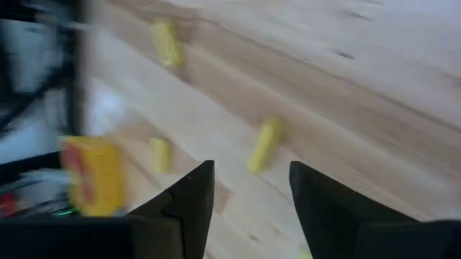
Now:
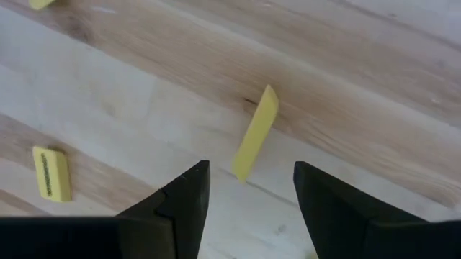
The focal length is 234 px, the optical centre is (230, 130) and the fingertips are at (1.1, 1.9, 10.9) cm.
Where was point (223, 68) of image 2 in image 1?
[253, 104]
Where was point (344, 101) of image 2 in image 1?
[322, 131]
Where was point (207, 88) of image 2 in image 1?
[244, 115]
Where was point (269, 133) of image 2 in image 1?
[271, 144]
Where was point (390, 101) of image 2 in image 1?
[353, 134]
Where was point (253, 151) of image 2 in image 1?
[261, 155]
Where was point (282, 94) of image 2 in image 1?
[285, 123]
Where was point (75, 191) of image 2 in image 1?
[171, 168]
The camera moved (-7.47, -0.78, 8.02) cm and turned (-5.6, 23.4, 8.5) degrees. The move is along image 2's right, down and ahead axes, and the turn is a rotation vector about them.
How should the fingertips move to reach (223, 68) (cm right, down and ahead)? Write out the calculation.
Match in image 1: (253, 104)
Lens distortion: small
Without the rotation = (253, 104) rotated by (5.6, -23.4, -8.5) degrees = (148, 83)
Disparity in x = 148 - 223 = -75 px
Pixels from centre = 148 - 230 = -82 px
Depth = (focal length * move right - pixels from centre * move ahead) / disparity = (234 * (-7.47) - (-82) * 8.02) / (-75) = (-1747.98 - (-657.64)) / (-75) = -1090.34 / (-75) = 14.5 cm
Right of the camera = (x - centre x) * depth / focal length = (223 - 230) * 14.5 / 234 = -0.4 cm
Down from the camera = (y - centre y) * depth / focal length = (68 - 130) * 14.5 / 234 = -3.8 cm
Offset = (right, down, depth) - fingertips = (-0.4, -3.8, 14.5) - (1.1, 1.9, 10.9) = (-1.5, -5.7, 3.6) cm
Would the fingertips close on that exact spot? no
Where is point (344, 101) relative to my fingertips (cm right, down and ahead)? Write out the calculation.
Match in image 1: (322, 131)
Lens distortion: small
Without the rotation = (322, 131) rotated by (5.6, -23.4, -8.5) degrees = (220, 103)
Disparity in x = 220 - 344 = -124 px
Pixels from centre = 220 - 230 = -10 px
Depth = (focal length * move right - pixels from centre * move ahead) / disparity = (234 * (-7.47) - (-10) * 8.02) / (-124) = (-1747.98 - (-80.2)) / (-124) = -1667.78 / (-124) = 13.4 cm
Right of the camera = (x - centre x) * depth / focal length = (344 - 230) * 13.4 / 234 = 6.5 cm
Down from the camera = (y - centre y) * depth / focal length = (101 - 130) * 13.4 / 234 = -1.7 cm
Offset = (right, down, depth) - fingertips = (6.5, -1.7, 13.4) - (1.1, 1.9, 10.9) = (5.4, -3.6, 2.5) cm
Would the fingertips close on that exact spot? no
